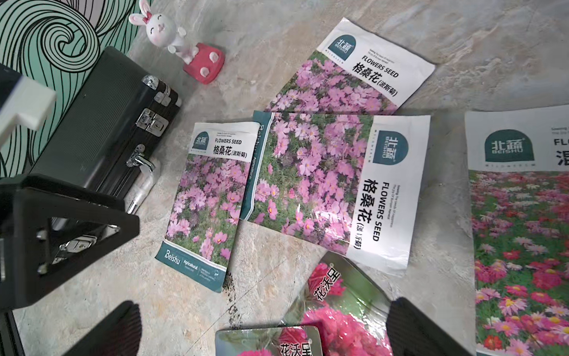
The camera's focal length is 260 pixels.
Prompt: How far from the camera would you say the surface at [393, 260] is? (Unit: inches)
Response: Approx. 8.2 in

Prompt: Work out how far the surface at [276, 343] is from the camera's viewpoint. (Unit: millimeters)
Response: Approx. 223 mm

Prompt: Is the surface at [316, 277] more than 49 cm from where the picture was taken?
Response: No

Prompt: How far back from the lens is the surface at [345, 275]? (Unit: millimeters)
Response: Approx. 219 mm

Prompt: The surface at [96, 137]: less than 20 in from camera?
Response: Yes

